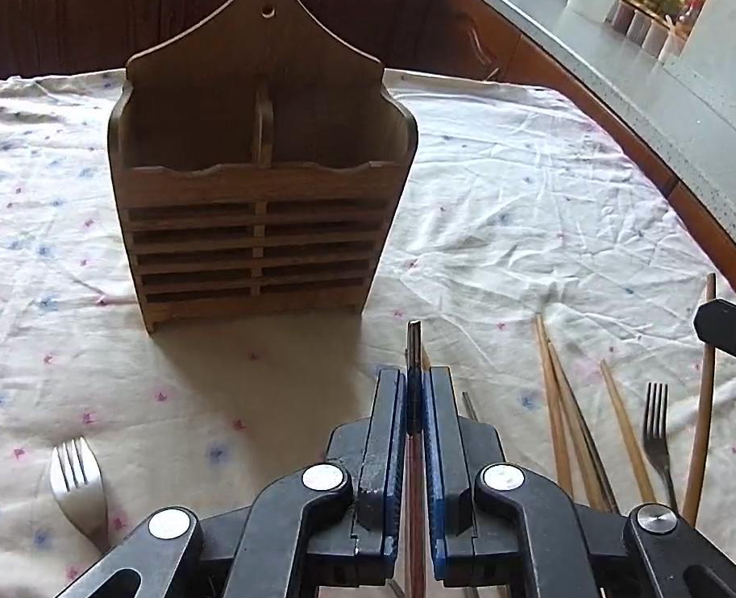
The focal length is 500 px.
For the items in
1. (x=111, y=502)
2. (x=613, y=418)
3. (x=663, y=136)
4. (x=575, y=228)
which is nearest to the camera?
(x=111, y=502)

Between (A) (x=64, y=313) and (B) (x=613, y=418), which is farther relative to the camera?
(B) (x=613, y=418)

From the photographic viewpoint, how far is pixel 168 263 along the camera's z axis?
0.245 meters

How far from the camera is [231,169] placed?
0.213 meters

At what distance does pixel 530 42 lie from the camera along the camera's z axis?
0.790m

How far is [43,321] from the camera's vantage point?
0.263 metres

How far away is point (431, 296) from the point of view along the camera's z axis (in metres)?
0.343

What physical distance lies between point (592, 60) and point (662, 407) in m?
0.617

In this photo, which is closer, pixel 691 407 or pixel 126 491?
pixel 126 491

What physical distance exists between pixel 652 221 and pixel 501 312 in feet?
0.871

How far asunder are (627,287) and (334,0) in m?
1.078

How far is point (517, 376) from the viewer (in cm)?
31.5

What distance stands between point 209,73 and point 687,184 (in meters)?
0.559

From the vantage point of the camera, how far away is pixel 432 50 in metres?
1.168

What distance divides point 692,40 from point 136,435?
1.088 m

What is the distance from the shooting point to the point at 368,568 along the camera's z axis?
68mm

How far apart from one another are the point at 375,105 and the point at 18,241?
0.269m

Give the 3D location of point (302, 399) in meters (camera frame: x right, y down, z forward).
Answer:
(-0.037, 0.056, 0.275)

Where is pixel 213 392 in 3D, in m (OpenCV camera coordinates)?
(-0.086, 0.052, 0.265)

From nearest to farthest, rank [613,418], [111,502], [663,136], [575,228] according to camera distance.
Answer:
1. [111,502]
2. [613,418]
3. [575,228]
4. [663,136]

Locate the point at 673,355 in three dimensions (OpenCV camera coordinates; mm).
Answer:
(248, 52, 352)

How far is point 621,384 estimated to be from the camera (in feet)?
1.067
